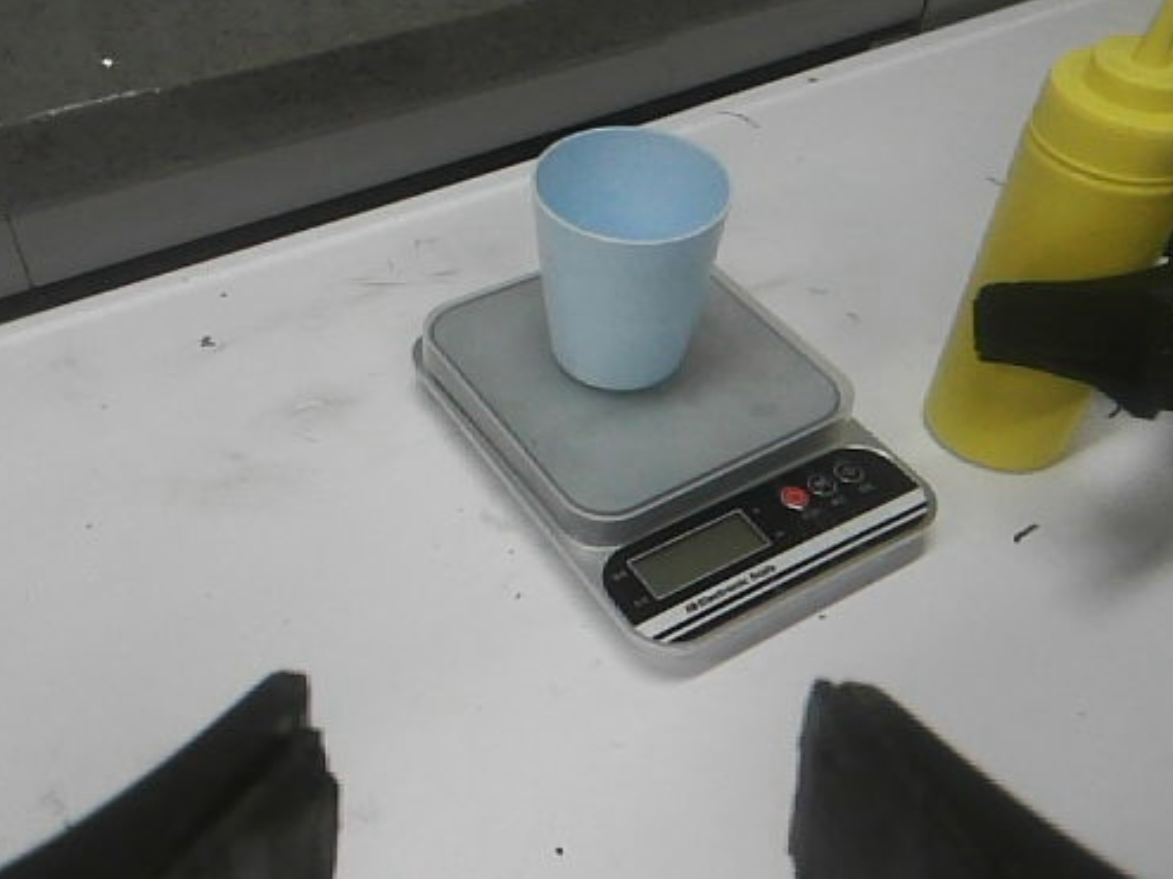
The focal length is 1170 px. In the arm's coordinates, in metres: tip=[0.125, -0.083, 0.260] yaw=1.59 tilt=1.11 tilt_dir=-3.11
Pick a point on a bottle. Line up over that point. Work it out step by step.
Bottle: at (1129, 115)
Spot straight below the gripper: below the picture
Error right in the picture ≈ 0.186 m
Error up in the picture ≈ 0.310 m
Picture right, in the arm's axes = (cos(yaw), sin(yaw)) = (cos(1.59), sin(1.59)) = (-0.019, 1.000)
Picture up, in the arm's axes = (-sin(yaw), cos(yaw)) = (-1.000, -0.019)
Move = error right · picture right + error up · picture up = 0.186 · (-0.019, 1.000) + 0.310 · (-1.000, -0.019) = (-0.314, 0.180) m
Target = tip + move = (0.125, -0.083) + (-0.314, 0.180) = (-0.189, 0.097) m
Distance to move = √((-0.314)² + 0.180²) = 0.362 m
Lined up to begin with (within 0.02 m)? 0.362 ≥ 0.02, so no
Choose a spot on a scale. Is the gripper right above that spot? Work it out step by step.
Scale: at (715, 502)
Spot straight below the gripper: below the picture
Error right in the picture ≈ 0.061 m
Error up in the picture ≈ 0.255 m
Picture right, in the arm's axes = (cos(yaw), sin(yaw)) = (cos(1.59), sin(1.59)) = (-0.019, 1.000)
Picture up, in the arm's axes = (-sin(yaw), cos(yaw)) = (-1.000, -0.019)
Move = error right · picture right + error up · picture up = 0.061 · (-0.019, 1.000) + 0.255 · (-1.000, -0.019) = (-0.256, 0.056) m
Target = tip + move = (0.125, -0.083) + (-0.256, 0.056) = (-0.131, -0.027) m
Distance to move = √((-0.256)² + 0.056²) = 0.262 m
Lined up (within 0.02 m)? 0.262 ≥ 0.02, so no
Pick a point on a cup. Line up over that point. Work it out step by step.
Cup: at (632, 200)
Spot straight below the gripper: below the picture
Error right in the picture ≈ 0.025 m
Error up in the picture ≈ 0.347 m
Picture right, in the arm's axes = (cos(yaw), sin(yaw)) = (cos(1.59), sin(1.59)) = (-0.019, 1.000)
Picture up, in the arm's axes = (-sin(yaw), cos(yaw)) = (-1.000, -0.019)
Move = error right · picture right + error up · picture up = 0.025 · (-0.019, 1.000) + 0.347 · (-1.000, -0.019) = (-0.347, 0.018) m
Target = tip + move = (0.125, -0.083) + (-0.347, 0.018) = (-0.222, -0.065) m
Distance to move = √((-0.347)² + 0.018²) = 0.347 m
Lined up to begin with (within 0.02 m)? 0.347 ≥ 0.02, so no
